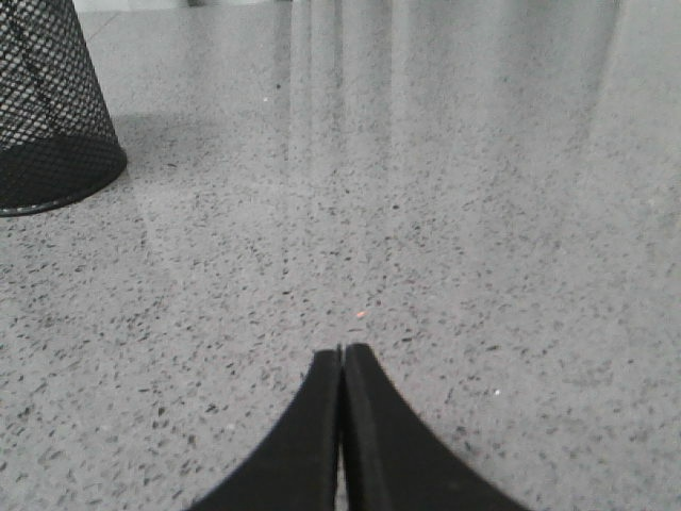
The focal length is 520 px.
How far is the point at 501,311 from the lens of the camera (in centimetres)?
19.0

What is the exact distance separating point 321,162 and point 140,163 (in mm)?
102

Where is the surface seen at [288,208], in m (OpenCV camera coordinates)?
(-0.027, -0.017, 0.250)

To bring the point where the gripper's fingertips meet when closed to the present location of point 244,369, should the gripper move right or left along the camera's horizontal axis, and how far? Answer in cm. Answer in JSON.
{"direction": "left", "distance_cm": 3.4}

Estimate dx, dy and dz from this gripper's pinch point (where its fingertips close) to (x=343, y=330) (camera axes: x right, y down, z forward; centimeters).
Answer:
(-0.1, -0.1, 6.8)

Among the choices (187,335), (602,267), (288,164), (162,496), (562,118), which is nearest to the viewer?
(162,496)

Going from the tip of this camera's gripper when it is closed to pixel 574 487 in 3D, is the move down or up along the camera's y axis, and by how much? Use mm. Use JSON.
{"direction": "down", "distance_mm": 32}

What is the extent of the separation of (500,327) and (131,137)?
24.8 centimetres

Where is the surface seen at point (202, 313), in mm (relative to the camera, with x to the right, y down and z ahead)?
(-53, 26, 194)

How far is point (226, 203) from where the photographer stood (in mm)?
256

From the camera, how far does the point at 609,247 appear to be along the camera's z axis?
0.217m

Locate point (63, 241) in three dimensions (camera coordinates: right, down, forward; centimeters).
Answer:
(-12.6, -0.1, 23.5)

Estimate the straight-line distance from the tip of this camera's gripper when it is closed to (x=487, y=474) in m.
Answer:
0.054

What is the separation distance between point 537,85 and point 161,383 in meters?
0.315

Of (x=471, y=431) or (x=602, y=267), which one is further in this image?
(x=602, y=267)

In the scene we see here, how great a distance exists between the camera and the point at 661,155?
277mm

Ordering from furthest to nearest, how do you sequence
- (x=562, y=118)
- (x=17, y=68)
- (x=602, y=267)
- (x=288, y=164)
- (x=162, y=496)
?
(x=562, y=118) > (x=288, y=164) > (x=17, y=68) > (x=602, y=267) > (x=162, y=496)

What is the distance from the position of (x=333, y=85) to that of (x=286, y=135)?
0.084 metres

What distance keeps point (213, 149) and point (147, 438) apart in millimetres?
188

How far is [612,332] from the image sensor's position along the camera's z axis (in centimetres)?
18.0

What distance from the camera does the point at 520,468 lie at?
0.142m

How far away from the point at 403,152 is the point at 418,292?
116mm

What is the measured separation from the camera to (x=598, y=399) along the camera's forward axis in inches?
6.24

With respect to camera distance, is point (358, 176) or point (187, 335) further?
point (358, 176)

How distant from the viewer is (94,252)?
22.7 centimetres

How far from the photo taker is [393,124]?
1.057 ft

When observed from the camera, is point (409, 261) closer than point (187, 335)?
No
